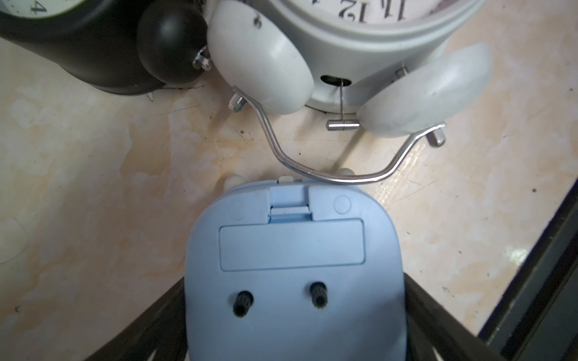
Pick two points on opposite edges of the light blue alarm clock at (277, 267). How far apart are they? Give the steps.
Real span ≈ 8.6 cm
Edge pixels: (186, 267), (402, 269)
Apparent span = √((402 - 186)² + (269 - 267)²) = 216 px
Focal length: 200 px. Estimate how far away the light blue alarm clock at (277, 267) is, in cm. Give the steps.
Distance = focal length · real span / apparent span = 200 · 8.6 / 216 = 8.0 cm
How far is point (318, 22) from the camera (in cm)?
7.4
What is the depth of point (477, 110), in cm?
12.2
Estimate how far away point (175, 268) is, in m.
0.12
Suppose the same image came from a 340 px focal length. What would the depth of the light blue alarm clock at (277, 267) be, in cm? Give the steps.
Distance = focal length · real span / apparent span = 340 · 8.6 / 216 = 13.5 cm
